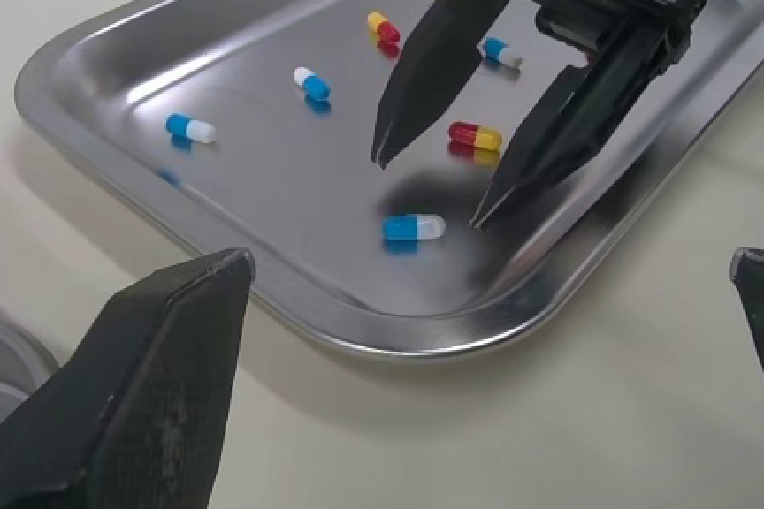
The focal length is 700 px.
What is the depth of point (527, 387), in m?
0.176
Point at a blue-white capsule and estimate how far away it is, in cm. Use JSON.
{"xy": [414, 227], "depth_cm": 21.3}
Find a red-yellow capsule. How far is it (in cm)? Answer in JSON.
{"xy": [464, 133], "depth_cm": 24.4}
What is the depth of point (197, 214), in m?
0.187
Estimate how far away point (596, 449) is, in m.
0.164
